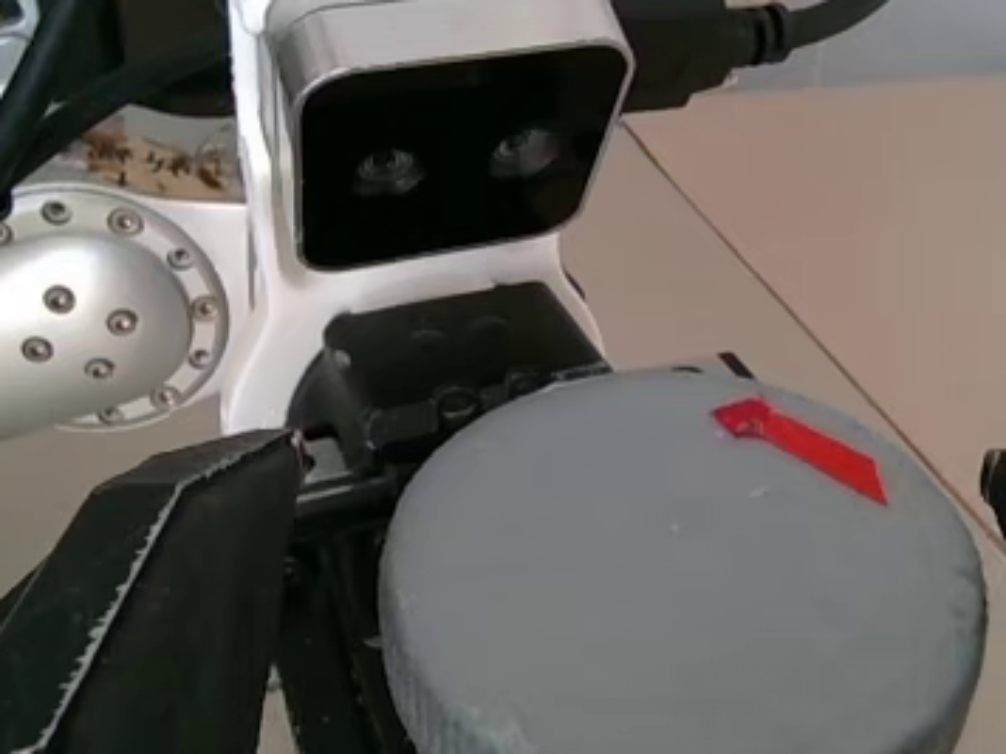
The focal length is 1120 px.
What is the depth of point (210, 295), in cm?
22.4
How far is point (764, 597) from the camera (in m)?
0.088
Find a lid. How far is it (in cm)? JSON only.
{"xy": [682, 645], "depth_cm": 8.4}
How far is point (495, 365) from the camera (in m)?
0.154
